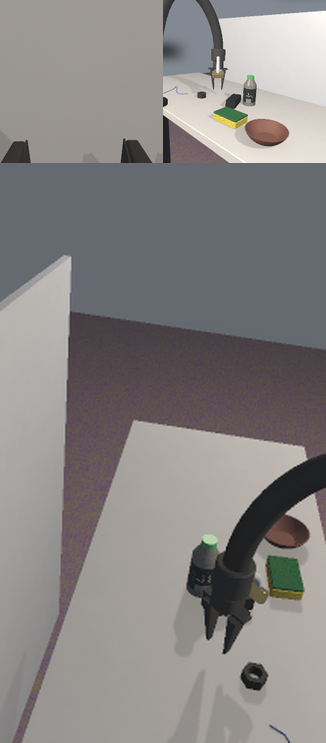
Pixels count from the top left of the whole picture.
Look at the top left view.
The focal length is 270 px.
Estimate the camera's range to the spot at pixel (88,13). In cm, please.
approximately 10.8 centimetres
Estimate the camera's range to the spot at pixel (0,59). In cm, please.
approximately 11.5 centimetres
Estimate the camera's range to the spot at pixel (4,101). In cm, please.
approximately 12.5 centimetres
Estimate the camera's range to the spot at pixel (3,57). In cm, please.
approximately 11.5 centimetres
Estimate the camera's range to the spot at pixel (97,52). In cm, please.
approximately 11.5 centimetres
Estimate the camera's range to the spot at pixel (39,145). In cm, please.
approximately 13.7 centimetres
